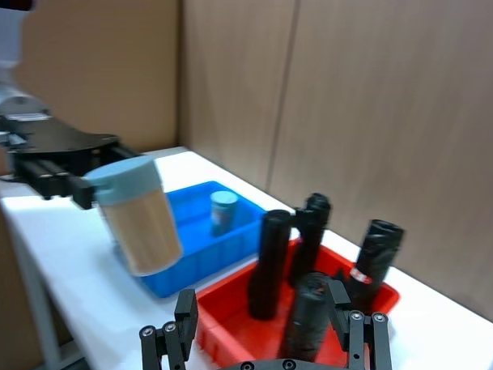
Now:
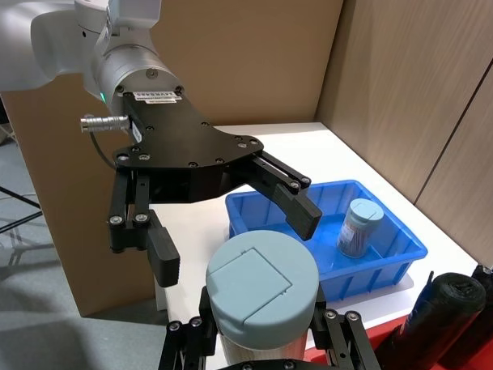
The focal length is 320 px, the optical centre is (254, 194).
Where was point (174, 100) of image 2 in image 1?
[43, 118]
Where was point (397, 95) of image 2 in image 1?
[234, 112]
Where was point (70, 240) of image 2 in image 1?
out of view
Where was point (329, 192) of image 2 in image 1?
[194, 194]
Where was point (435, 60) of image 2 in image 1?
[252, 83]
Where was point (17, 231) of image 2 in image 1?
out of view
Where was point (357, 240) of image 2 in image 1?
[224, 223]
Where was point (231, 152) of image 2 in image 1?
[97, 142]
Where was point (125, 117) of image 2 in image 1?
[4, 132]
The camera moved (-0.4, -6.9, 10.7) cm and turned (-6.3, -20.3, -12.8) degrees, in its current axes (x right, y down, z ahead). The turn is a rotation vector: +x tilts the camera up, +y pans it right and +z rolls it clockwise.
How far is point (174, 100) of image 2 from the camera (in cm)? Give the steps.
In image 1: (43, 118)
Lens distortion: small
With the camera's turn undone = (43, 118) rotated by (6.3, 20.3, 12.8) degrees = (197, 64)
Parallax in y = 64 − 100 = -36 px
Pixels from centre = 64 − 194 = -130 px
Depth = (focal length × move down − pixels from centre × move ahead) ÷ parallax = (320 × (-6.9) − (-130) × 10.7) ÷ (-36) = (-2208 − (-1391)) ÷ (-36) = -817 ÷ (-36) = 22.7 cm
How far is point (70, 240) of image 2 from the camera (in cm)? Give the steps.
In image 1: out of view, so can't triangulate
Estimated depth ≈ 82.3 cm
